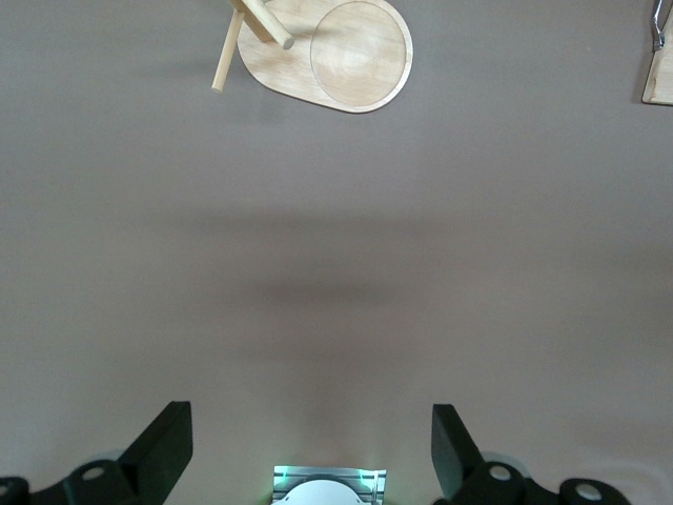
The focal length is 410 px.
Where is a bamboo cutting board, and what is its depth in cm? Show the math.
Position in the image: (347, 63)
Opposite edges: (241, 56), (411, 56)
Apparent span = 411 − 241 = 170 px
Real span ≈ 20.9 cm
Depth = focal length × real span ÷ apparent span = 410 × 20.9 ÷ 170 = 50.4 cm
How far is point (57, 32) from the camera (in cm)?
48.9
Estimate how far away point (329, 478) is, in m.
0.709
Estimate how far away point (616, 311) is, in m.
0.620
